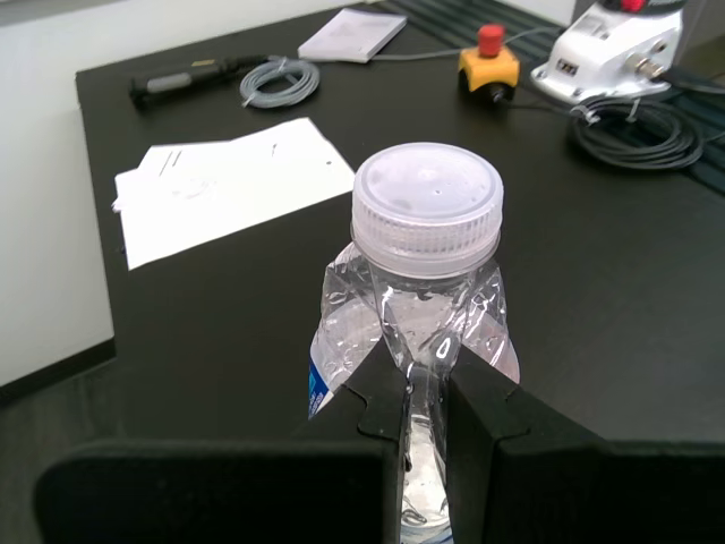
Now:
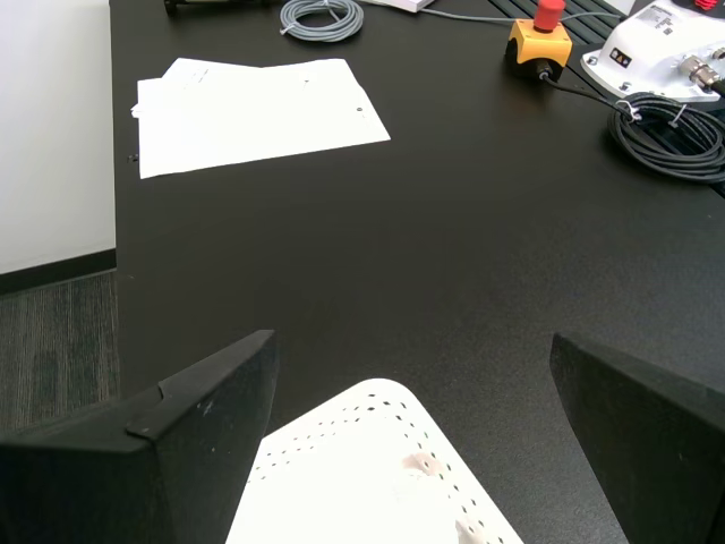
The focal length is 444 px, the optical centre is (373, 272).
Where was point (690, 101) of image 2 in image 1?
[642, 94]
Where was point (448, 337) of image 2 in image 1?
hidden
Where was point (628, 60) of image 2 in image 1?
[574, 68]
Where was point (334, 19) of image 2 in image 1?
[291, 83]
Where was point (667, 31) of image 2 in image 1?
[604, 36]
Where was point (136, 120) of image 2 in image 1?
[118, 214]
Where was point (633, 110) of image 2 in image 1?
[590, 113]
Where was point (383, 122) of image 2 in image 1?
[354, 170]
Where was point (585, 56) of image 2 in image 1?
[533, 72]
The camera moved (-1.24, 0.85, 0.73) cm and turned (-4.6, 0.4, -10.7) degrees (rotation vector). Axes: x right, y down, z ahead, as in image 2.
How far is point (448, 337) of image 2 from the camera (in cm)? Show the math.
In image 1: hidden, so can't triangulate
Depth ≈ 37.2 cm
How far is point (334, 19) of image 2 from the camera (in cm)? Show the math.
In image 1: (291, 83)
Lens distortion: small
Without the rotation = (291, 83) rotated by (4.6, -0.4, 10.7) degrees = (326, 26)
Shift in x = 326 - 334 = -8 px, too small to triangulate
Depth ≈ 73.2 cm
